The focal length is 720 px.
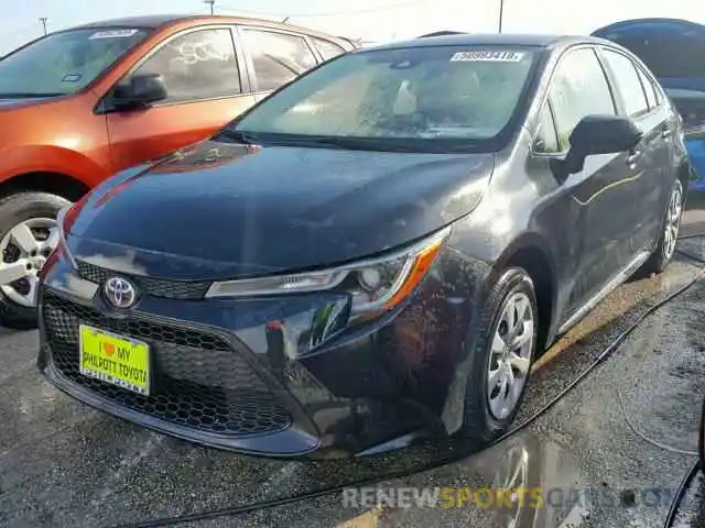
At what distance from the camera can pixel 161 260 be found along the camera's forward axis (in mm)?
2178

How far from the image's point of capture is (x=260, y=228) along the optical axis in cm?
223

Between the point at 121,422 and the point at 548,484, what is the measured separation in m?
1.63

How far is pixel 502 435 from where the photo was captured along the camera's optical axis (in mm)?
2623

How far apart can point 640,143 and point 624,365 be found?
118 cm

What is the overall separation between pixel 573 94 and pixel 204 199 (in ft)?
5.88

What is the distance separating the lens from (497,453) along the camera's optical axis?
2609 mm

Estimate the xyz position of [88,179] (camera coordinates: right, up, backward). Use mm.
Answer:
(-1396, 446, -3816)

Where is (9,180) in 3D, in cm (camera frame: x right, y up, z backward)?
(-173, 42, -363)

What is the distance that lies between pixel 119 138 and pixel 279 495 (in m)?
2.36

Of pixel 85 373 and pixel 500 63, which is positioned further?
pixel 500 63

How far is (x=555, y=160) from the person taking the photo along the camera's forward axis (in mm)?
2861

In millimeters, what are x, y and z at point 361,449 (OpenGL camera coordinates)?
(28, -546, -2121)

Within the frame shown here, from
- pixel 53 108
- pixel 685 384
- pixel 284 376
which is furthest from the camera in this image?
pixel 53 108

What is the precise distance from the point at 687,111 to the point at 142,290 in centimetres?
588

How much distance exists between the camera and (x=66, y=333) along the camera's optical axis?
8.04ft

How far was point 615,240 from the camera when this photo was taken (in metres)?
3.45

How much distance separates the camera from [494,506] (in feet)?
7.59

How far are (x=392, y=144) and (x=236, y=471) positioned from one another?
54.5 inches

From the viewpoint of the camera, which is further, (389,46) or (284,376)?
(389,46)

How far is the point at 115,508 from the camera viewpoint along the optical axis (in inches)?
91.6

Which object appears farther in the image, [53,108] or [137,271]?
[53,108]

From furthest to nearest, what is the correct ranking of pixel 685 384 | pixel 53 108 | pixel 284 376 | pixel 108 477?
pixel 53 108 > pixel 685 384 > pixel 108 477 > pixel 284 376
